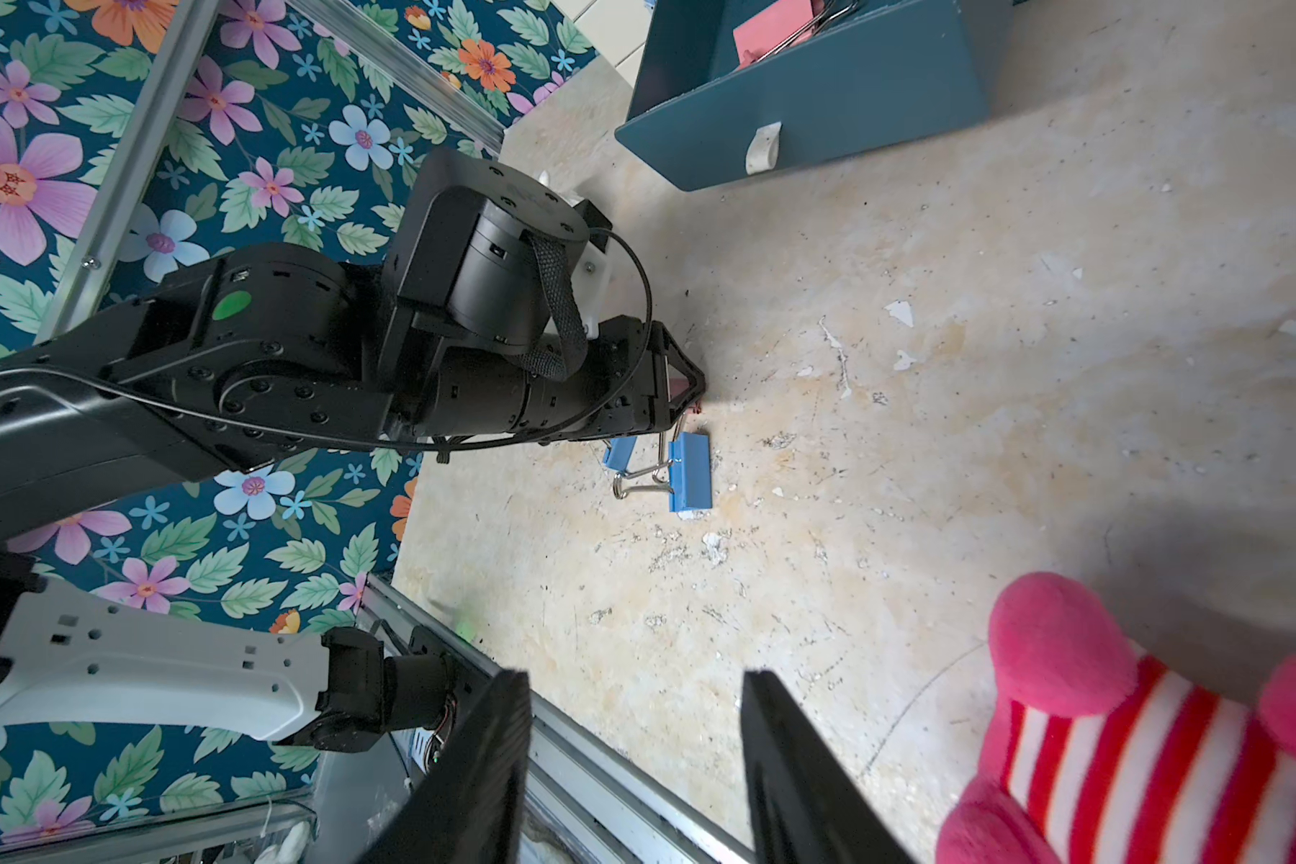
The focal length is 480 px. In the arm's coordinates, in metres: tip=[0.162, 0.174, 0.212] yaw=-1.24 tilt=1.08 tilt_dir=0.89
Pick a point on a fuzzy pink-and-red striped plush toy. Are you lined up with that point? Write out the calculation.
Fuzzy pink-and-red striped plush toy: at (1110, 747)
Going straight down, the gripper lands at: (933, 660)
Offset right in the image ~ 0.059 m
Offset up in the image ~ -0.018 m
Image right, in the arm's axes = (cos(yaw), sin(yaw)) = (cos(-1.24), sin(-1.24)) = (0.325, -0.946)
Image up, in the arm's axes = (-sin(yaw), cos(yaw)) = (0.946, 0.325)
Move = offset right * image right + offset up * image up = 0.059 * (0.325, -0.946) + (-0.018) * (0.946, 0.325) = (0.002, -0.062) m
New position = tip + move = (0.162, 0.174) + (0.002, -0.062) = (0.164, 0.112) m
Length of the move = sqrt(0.002**2 + (-0.062)**2) = 0.062 m
Lined up (within 0.02 m)? 0.062 >= 0.02, so no
